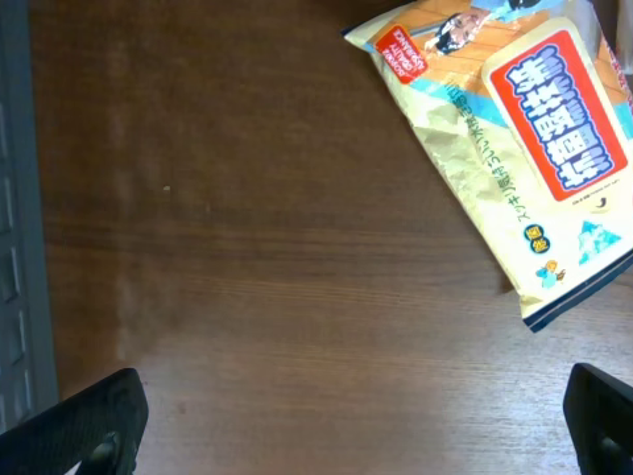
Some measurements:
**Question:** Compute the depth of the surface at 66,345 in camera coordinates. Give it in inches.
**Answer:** about 12 in

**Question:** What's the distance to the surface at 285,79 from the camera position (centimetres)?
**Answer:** about 26 cm

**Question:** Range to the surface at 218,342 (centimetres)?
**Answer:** about 30 cm

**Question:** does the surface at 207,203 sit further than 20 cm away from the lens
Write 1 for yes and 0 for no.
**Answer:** 1

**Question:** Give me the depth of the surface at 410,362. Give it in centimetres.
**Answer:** about 30 cm

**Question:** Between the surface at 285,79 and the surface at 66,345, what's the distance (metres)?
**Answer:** about 0.23 m

